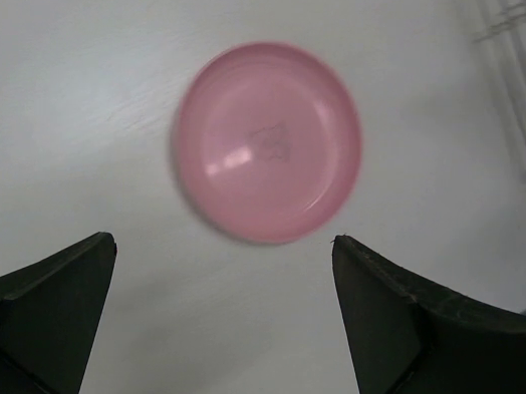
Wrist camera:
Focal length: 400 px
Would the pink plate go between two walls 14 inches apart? yep
